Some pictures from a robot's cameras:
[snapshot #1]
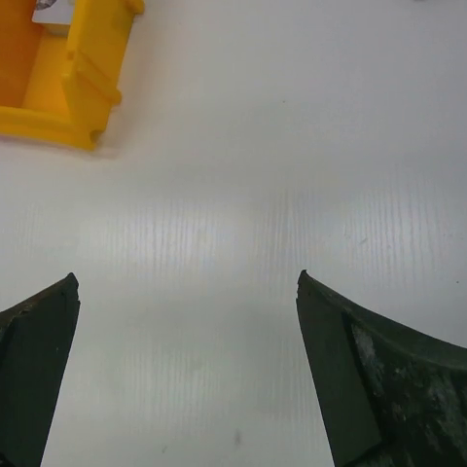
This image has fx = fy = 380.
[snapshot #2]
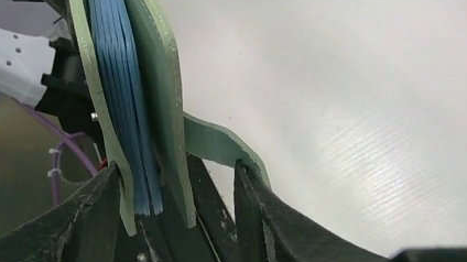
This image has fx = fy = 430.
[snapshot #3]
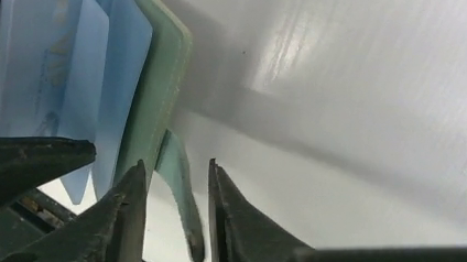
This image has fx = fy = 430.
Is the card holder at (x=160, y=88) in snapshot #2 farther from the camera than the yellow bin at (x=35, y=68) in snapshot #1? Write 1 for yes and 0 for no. 0
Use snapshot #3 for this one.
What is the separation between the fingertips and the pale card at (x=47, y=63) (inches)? 2.7 inches
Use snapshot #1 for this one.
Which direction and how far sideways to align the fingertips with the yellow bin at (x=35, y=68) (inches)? left by 6.2 inches
